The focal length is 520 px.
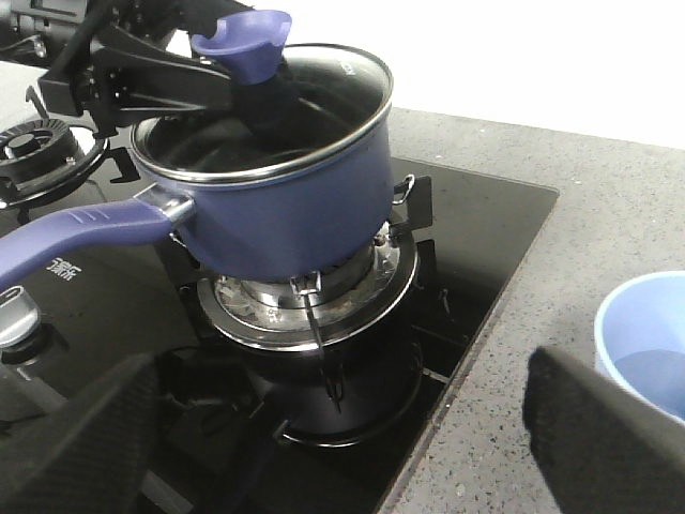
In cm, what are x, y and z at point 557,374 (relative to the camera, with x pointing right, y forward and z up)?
(3.9, 9.7, -2.4)

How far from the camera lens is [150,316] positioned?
42.7 centimetres

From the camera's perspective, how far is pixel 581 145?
502 mm

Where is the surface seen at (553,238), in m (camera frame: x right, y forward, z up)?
(0.165, 0.420, 0.006)

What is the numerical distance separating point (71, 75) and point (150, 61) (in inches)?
1.69

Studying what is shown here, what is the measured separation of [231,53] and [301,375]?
0.21 m

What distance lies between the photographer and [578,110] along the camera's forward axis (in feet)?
1.65

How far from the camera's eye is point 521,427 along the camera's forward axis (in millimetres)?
309

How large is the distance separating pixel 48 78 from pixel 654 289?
31.9 centimetres

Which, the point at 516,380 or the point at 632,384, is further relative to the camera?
the point at 516,380

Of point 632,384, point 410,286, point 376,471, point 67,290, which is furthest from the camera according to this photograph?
point 67,290

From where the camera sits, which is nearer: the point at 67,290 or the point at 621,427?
the point at 621,427

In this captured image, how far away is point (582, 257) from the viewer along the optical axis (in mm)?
400

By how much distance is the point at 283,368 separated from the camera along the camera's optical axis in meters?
0.36

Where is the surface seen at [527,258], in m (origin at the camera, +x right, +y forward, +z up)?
(0.140, 0.409, -0.010)

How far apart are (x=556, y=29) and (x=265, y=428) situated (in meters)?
0.41

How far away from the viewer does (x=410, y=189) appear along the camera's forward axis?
1.299ft

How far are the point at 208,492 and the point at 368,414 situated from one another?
104 mm

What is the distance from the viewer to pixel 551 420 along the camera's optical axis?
0.10m

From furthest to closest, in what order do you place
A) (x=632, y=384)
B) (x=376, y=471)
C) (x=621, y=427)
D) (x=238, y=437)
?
(x=238, y=437), (x=376, y=471), (x=632, y=384), (x=621, y=427)

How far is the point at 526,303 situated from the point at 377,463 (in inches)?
6.15

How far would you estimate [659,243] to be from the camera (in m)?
0.40

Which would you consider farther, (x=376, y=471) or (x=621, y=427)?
(x=376, y=471)
